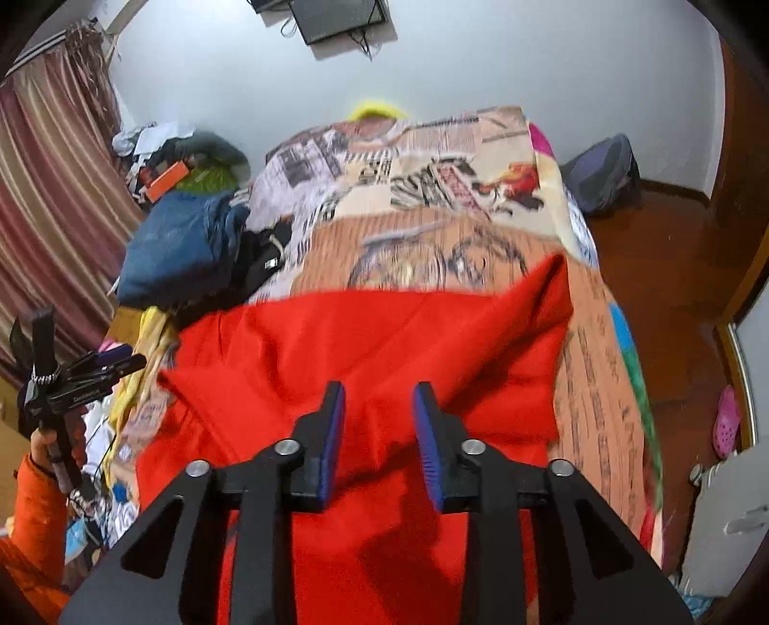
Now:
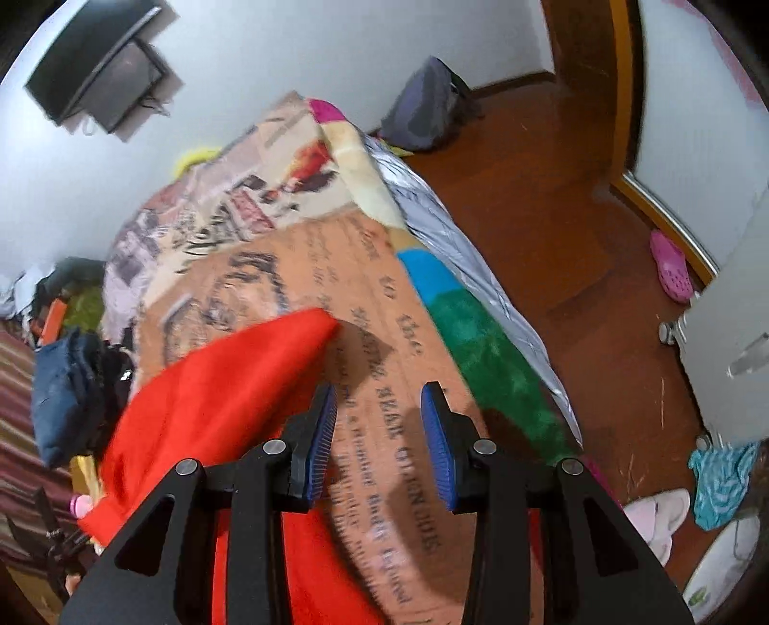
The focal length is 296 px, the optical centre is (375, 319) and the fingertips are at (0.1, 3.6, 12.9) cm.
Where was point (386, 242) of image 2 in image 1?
[601, 290]
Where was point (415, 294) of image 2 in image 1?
[617, 340]
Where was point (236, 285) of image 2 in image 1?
[491, 256]
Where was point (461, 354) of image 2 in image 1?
[637, 393]
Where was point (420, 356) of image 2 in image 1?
[618, 383]
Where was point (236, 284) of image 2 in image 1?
[491, 254]
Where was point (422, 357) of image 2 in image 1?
[619, 384]
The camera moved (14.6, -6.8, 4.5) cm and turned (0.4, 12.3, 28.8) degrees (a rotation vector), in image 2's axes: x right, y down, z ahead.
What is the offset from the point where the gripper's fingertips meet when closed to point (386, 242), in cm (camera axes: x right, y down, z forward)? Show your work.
In image 1: (601, 290)
Lens distortion: too large to triangulate
Depth by eye ~ 27.7 cm
Right of the camera ~ 1.0 cm
Down from the camera ~ -7.4 cm
Offset = (right, down, depth) - fingertips = (1.0, -7.4, 27.7) - (0.1, 3.6, 12.9) = (0.9, -11.0, 14.8) cm
Would the fingertips close on that exact spot? no
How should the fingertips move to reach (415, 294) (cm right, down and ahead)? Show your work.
In image 1: (617, 340)
Lens distortion: too large to triangulate
Depth by eye ~ 23.5 cm
Right of the camera = (x - centre x) * depth / focal length = (415 - 375) * 23.5 / 296 = 3.2 cm
Down from the camera = (y - centre y) * depth / focal length = (294 - 319) * 23.5 / 296 = -2.0 cm
Offset = (right, down, depth) - fingertips = (3.2, -2.0, 23.5) - (0.1, 3.6, 12.9) = (3.1, -5.6, 10.6) cm
Would the fingertips close on that exact spot? no
